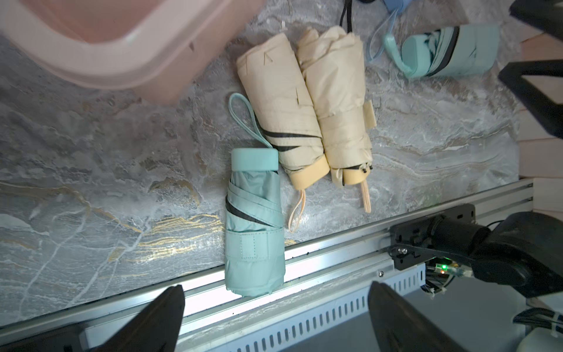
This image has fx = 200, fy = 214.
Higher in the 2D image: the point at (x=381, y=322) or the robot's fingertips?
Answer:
The robot's fingertips are higher in the 2D image.
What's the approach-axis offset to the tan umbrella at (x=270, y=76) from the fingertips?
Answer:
Close to 158 mm.
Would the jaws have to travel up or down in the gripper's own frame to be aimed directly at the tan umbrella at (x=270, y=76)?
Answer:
The gripper should go up.
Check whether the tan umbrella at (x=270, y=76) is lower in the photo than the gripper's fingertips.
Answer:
No.
